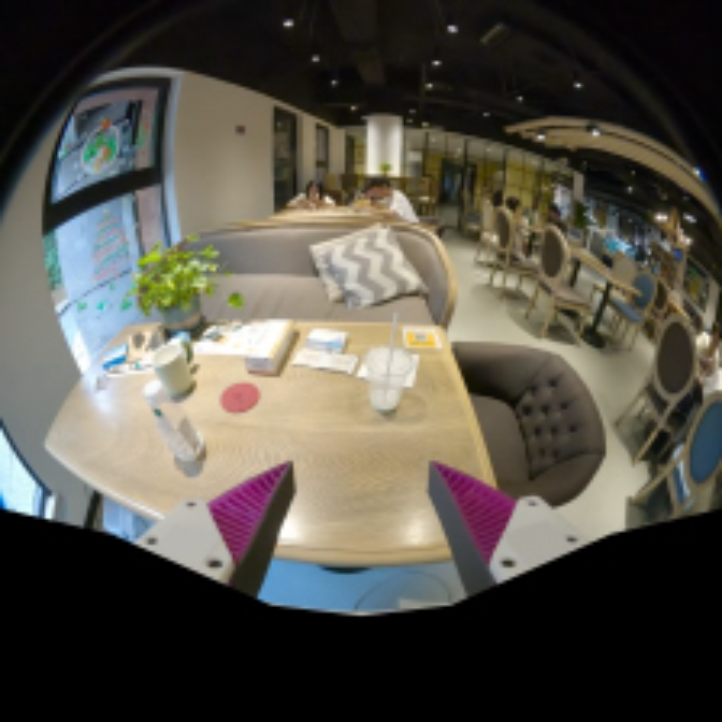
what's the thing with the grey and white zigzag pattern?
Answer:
it's a cushion lying on the sofa.
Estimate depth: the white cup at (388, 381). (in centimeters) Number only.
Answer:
50.3
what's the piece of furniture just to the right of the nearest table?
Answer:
a dark tufted armchair
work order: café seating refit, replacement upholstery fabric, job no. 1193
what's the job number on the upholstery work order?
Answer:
1193
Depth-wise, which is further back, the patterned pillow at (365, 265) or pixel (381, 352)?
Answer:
patterned pillow at (365, 265)
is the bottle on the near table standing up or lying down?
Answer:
standing up
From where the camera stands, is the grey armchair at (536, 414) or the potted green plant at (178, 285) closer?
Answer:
potted green plant
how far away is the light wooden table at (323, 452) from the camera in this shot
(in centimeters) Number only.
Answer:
46.4
